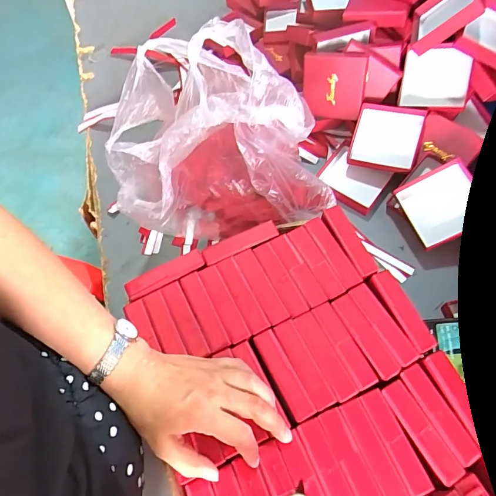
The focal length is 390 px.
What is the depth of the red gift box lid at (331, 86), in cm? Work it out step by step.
Opposite edges: (335, 52), (335, 119)
Physical size ≈ 10.0 cm
Apparent size = 119 - 52 = 67 px
Depth = focal length * physical size / apparent size = 390 * 10.0 / 67 = 58.2 cm
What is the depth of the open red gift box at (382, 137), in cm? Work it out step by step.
Opposite edges: (353, 133), (419, 144)
Physical size ≈ 9.9 cm
Apparent size = sqrt((419 - 353)^2 + (144 - 133)^2) = 67 px
Depth = focal length * physical size / apparent size = 390 * 9.9 / 67 = 57.6 cm
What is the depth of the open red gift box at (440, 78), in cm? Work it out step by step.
Opposite edges: (401, 79), (470, 79)
Physical size ≈ 9.9 cm
Apparent size = 470 - 401 = 69 px
Depth = focal length * physical size / apparent size = 390 * 9.9 / 69 = 56.0 cm
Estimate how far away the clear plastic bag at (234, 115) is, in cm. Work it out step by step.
Opposite edges: (116, 197), (334, 197)
Physical size ≈ 25.0 cm
Apparent size = 334 - 116 = 218 px
Depth = focal length * physical size / apparent size = 390 * 25.0 / 218 = 44.7 cm
